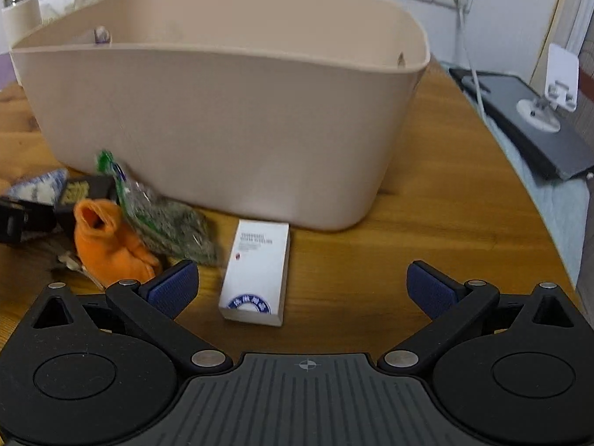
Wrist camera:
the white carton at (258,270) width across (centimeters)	3
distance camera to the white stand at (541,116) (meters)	0.48
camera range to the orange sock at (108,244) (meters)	0.14
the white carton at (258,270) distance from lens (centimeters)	17
